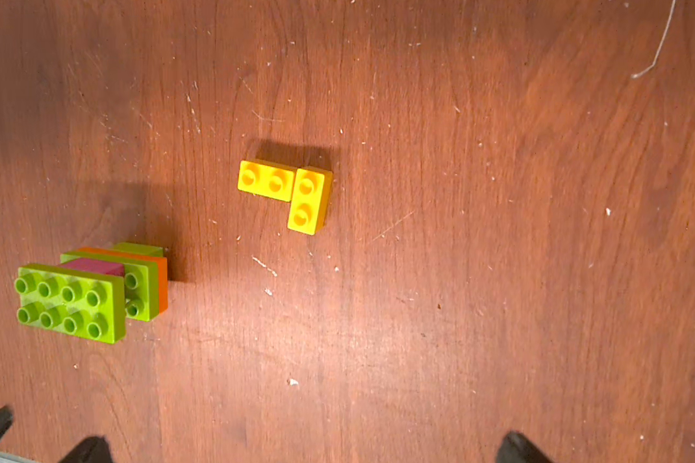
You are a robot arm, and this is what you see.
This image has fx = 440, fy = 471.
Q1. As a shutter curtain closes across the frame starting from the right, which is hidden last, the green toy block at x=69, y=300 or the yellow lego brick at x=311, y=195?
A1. The green toy block.

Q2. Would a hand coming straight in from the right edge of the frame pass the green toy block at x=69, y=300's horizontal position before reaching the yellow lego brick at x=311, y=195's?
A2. No.

